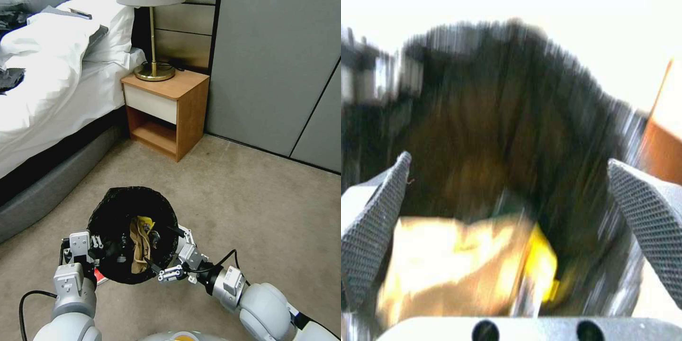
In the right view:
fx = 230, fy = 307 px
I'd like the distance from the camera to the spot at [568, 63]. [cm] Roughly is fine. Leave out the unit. 21
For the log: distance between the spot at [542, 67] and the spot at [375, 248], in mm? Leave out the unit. 192
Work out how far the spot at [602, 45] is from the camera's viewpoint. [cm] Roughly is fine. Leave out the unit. 73
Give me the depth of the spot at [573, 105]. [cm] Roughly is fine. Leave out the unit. 22
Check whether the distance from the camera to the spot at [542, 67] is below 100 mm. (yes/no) no
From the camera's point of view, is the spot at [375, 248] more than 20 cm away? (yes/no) no
